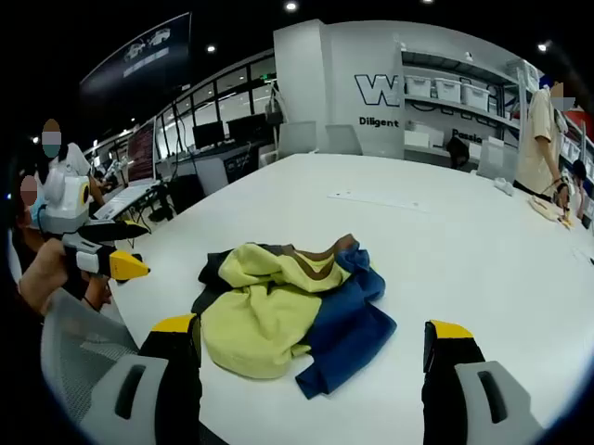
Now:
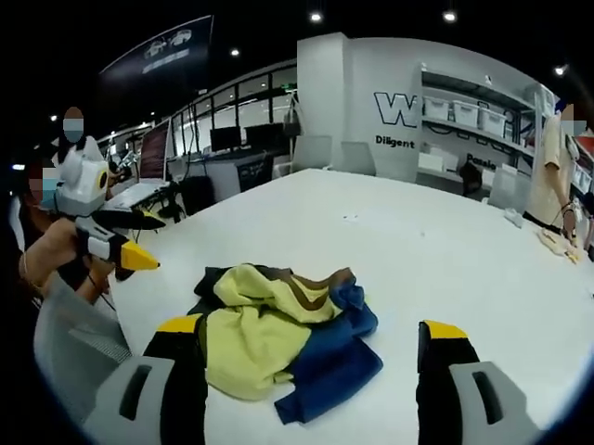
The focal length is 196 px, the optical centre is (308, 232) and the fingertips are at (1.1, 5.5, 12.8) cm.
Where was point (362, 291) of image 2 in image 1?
[367, 254]
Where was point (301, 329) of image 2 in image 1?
[311, 299]
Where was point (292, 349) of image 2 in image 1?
[306, 319]
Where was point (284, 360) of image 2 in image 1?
[299, 331]
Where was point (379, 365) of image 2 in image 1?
[392, 326]
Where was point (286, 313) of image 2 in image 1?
[295, 285]
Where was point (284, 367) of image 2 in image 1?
[300, 339]
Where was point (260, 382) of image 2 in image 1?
[279, 357]
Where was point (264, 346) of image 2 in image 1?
[277, 321]
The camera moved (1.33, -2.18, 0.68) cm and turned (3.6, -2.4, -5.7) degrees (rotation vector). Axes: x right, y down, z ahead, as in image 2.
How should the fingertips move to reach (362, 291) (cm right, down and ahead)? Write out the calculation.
In image 1: (367, 254)
Lens distortion: too large to triangulate
Depth by eye ≈ 21.9 cm
Right of the camera ≈ 6.5 cm
Down from the camera ≈ 7.1 cm
Offset = (right, down, depth) − fingertips = (6.5, 7.1, 21.9) − (1.1, 5.5, 12.8) = (5.4, 1.6, 9.1) cm
Would closing now pinch that exact spot? no
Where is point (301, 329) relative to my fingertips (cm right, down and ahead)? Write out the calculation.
In image 1: (311, 299)
Lens distortion: too large to triangulate
Depth by eye ≈ 22.6 cm
Right of the camera ≈ -0.9 cm
Down from the camera ≈ 12.4 cm
Offset = (right, down, depth) − fingertips = (-0.9, 12.4, 22.6) − (1.1, 5.5, 12.8) = (-2.0, 6.9, 9.8) cm
Would closing now pinch that exact spot? no
